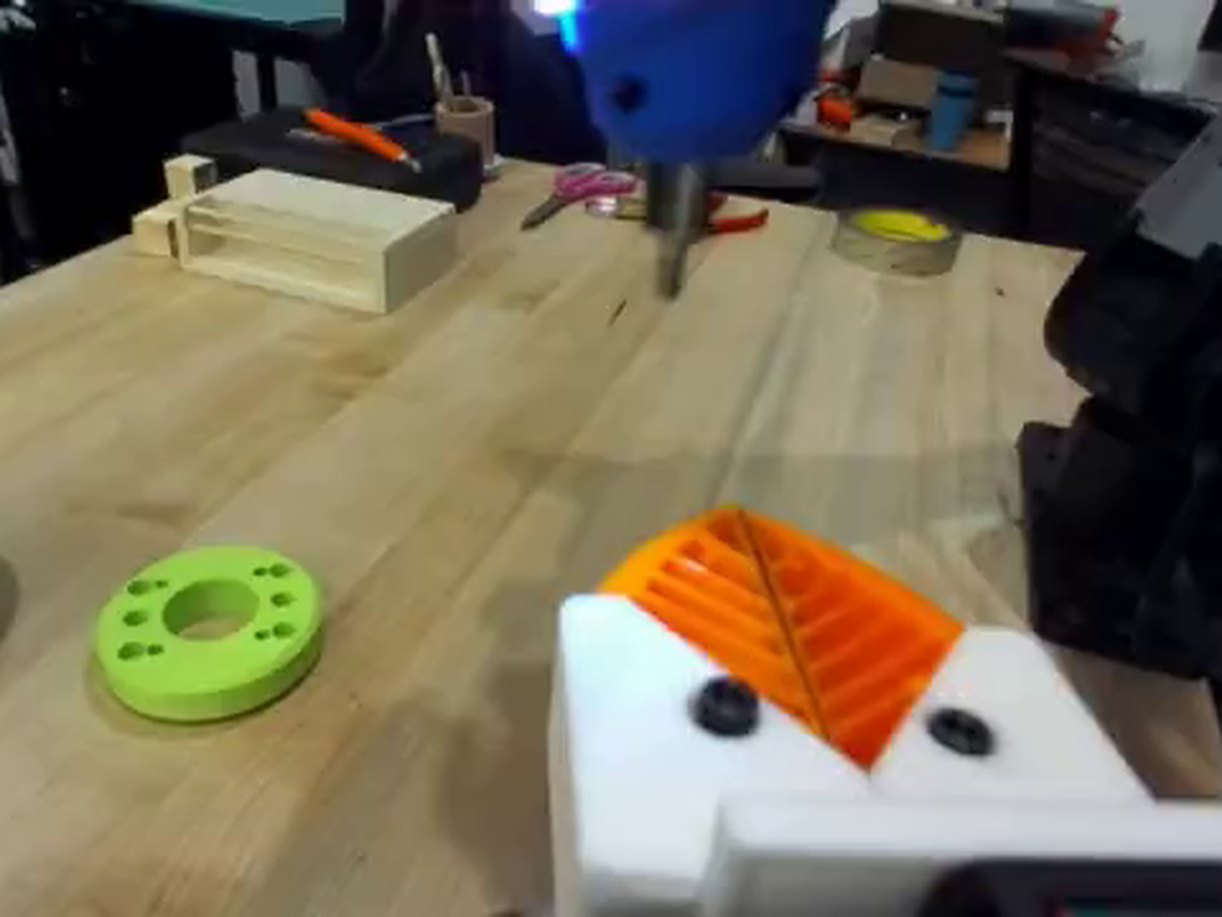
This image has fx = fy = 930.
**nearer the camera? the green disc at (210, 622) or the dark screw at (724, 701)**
The dark screw.

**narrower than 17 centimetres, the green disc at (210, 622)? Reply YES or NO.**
YES.

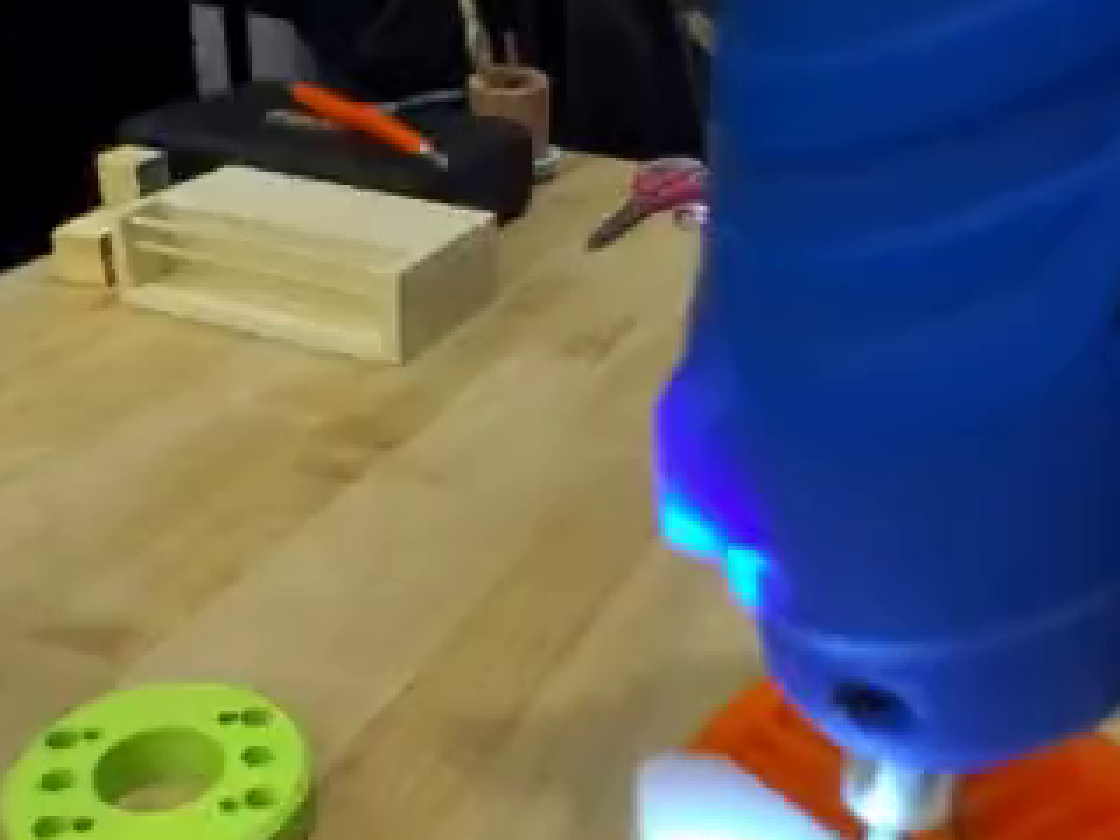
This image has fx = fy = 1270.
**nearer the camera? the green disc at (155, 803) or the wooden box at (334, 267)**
The green disc.

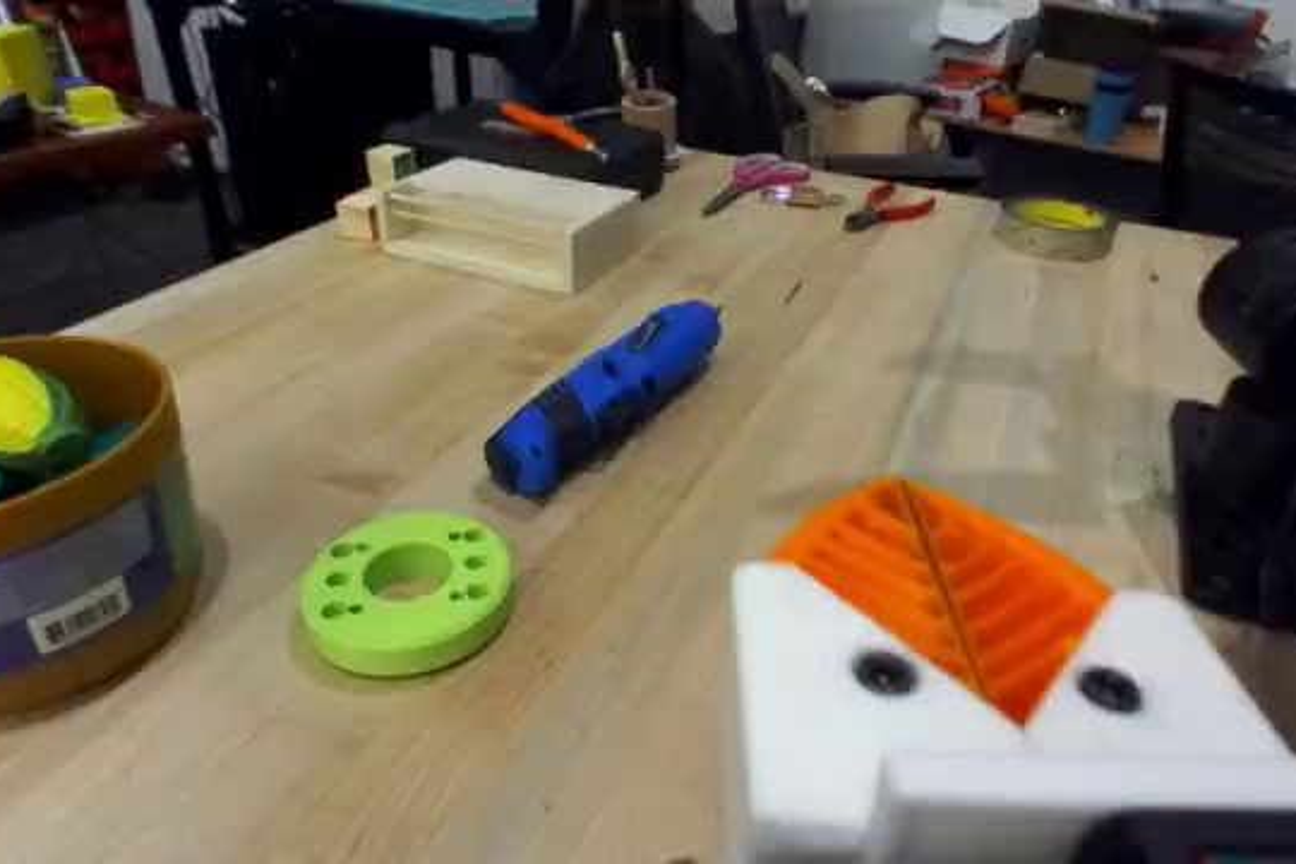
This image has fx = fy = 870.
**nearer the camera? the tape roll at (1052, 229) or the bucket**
The bucket.

